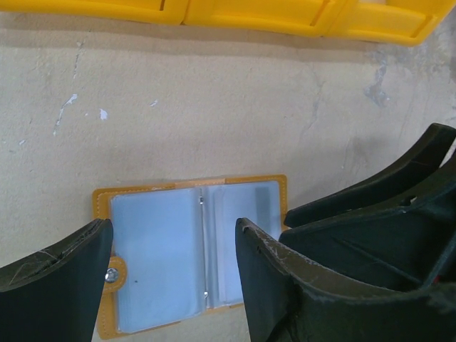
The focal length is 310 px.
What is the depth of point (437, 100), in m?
0.34
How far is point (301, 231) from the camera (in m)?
0.20
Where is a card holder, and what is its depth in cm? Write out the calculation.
Position in the image: (174, 217)
Endpoints: (185, 182), (197, 315)
Apparent size = sqrt((197 - 185)^2 + (315 - 182)^2) = 134 px
Physical size ≈ 9.8 cm
Distance = focal length * physical size / apparent size = 310 * 9.8 / 134 = 22.7 cm
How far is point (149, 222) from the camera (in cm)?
20.7
